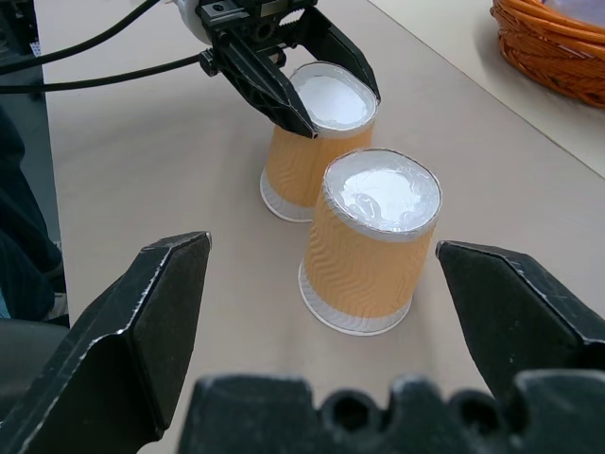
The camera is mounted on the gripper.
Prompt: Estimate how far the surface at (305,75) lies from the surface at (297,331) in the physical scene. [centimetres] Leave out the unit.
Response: 14.5

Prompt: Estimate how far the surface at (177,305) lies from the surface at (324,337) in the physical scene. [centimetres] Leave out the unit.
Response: 14.8

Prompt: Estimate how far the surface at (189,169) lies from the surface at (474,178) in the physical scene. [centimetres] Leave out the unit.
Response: 21.9

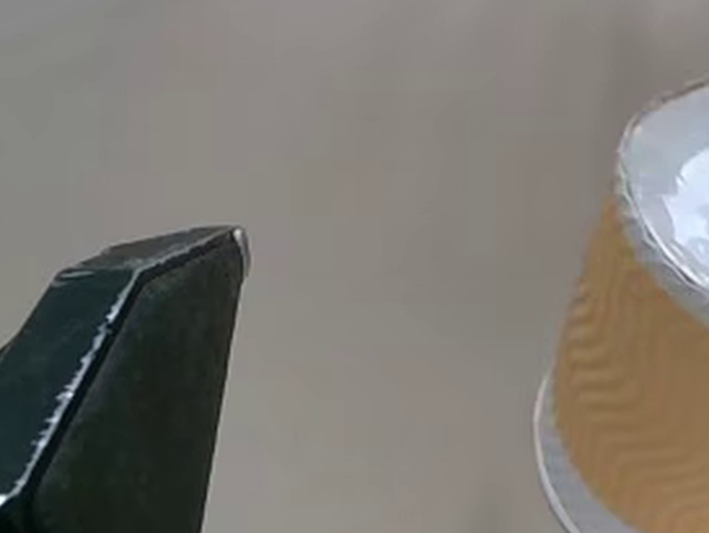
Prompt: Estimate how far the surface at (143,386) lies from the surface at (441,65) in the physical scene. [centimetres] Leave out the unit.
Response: 22.2

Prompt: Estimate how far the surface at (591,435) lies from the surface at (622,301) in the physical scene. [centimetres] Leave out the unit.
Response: 3.5

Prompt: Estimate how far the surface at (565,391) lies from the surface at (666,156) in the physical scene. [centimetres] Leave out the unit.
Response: 5.7

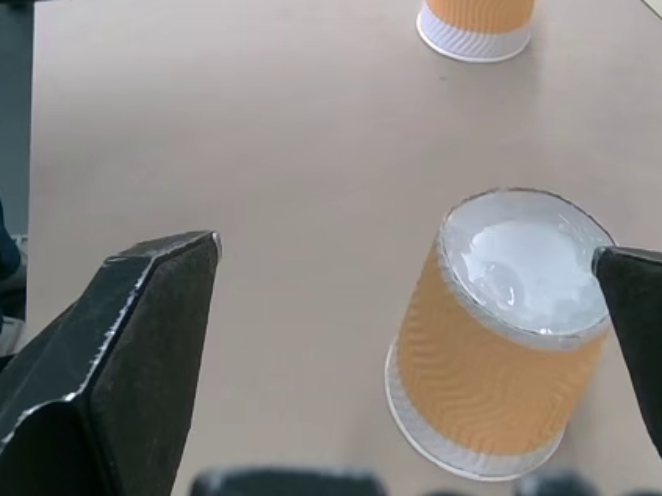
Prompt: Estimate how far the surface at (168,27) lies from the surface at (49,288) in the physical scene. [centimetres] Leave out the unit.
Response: 18.5

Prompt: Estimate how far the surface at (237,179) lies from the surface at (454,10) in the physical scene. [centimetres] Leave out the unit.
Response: 15.9

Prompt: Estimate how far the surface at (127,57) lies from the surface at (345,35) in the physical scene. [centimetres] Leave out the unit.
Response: 12.6

